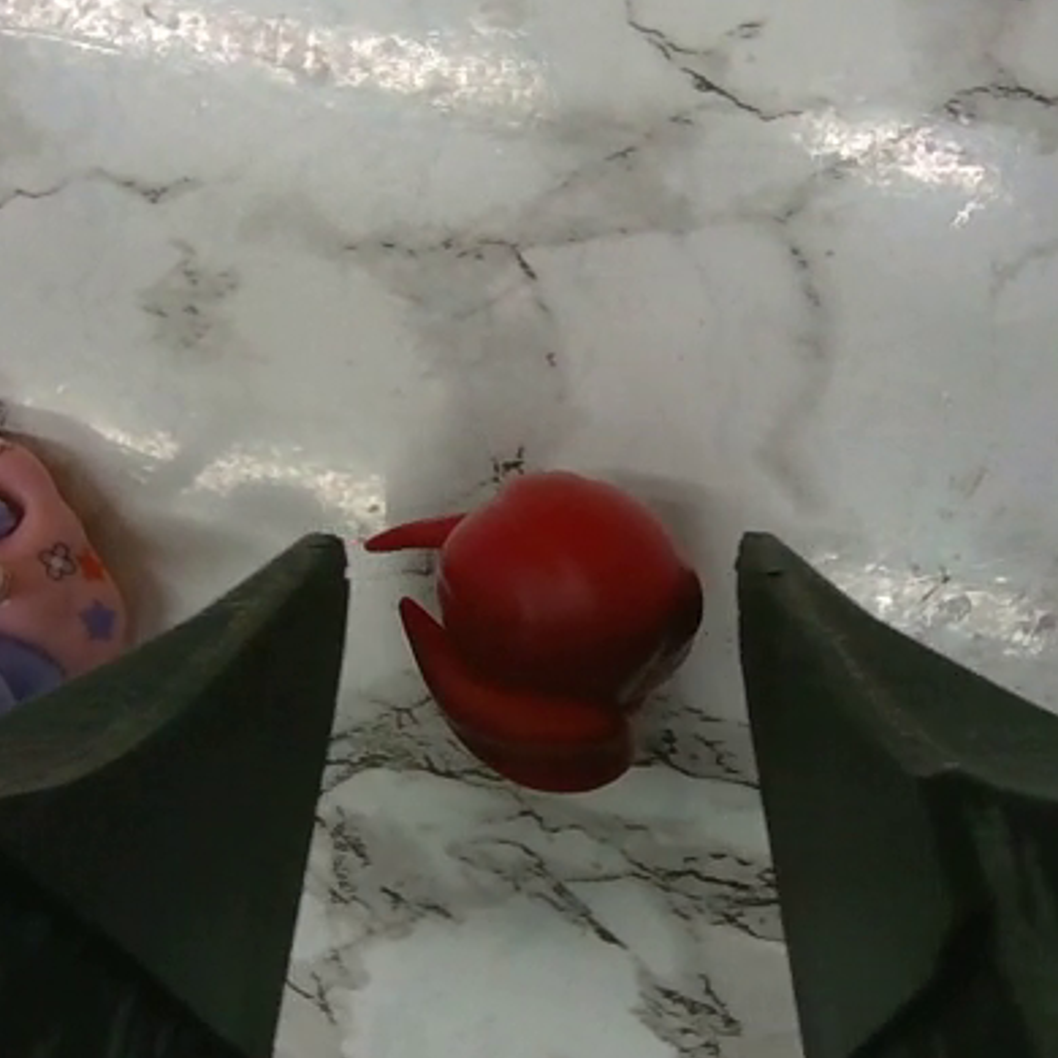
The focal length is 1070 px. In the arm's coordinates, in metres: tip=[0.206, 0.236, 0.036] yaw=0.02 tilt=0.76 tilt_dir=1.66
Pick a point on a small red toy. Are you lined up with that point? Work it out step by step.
Small red toy: pixel (557, 633)
Where the gripper would land, going straight down: (539, 561)
Gap right in the picture ~ 0.004 m
Gap up in the picture ~ -0.006 m
Picture right, in the arm's axes = (cos(yaw), sin(yaw)) = (cos(0.02), sin(0.02)) = (1.000, 0.020)
Picture up, in the arm's axes = (-sin(yaw), cos(yaw)) = (-0.020, 1.000)
Move = gap right * picture right + gap up * picture up = 0.004 * (1.000, 0.020) + (-0.006) * (-0.020, 1.000) = (0.004, -0.006) m
Target = tip + move = (0.206, 0.236) + (0.004, -0.006) = (0.210, 0.230) m
Distance to move = sqrt(0.004**2 + (-0.006)**2) = 0.007 m
Lined up (within 0.02 m)? 0.007 < 0.02, so yes
